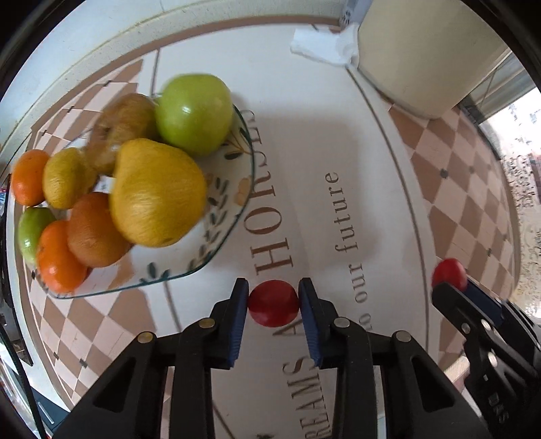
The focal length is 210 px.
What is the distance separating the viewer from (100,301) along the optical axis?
0.457ft

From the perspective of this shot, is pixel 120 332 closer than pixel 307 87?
Yes

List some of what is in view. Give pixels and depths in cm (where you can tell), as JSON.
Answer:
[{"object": "big yellow citrus", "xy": [157, 192], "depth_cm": 9.1}, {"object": "small red tomato", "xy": [273, 303], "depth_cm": 11.0}, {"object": "crumpled tissue", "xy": [321, 47]}]

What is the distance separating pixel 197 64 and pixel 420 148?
269 millimetres

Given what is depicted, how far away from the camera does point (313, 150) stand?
0.538ft

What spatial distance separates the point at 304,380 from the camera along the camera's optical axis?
0.469 ft

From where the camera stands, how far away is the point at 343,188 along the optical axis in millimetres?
162

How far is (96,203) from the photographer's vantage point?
3.89 inches

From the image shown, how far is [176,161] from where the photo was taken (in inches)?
3.86

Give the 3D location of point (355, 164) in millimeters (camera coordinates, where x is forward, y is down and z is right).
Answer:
(165, -56, 73)

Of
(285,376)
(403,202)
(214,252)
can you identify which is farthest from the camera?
(403,202)

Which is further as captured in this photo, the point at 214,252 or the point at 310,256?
the point at 310,256

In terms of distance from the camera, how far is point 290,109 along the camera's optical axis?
0.550ft

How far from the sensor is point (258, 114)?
16.5 centimetres

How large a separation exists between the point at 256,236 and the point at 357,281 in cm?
8.9

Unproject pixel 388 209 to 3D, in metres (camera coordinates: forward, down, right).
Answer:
(0.162, -0.017, 0.103)

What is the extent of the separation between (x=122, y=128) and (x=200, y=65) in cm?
14.5

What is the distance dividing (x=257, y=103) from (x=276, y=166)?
69 millimetres
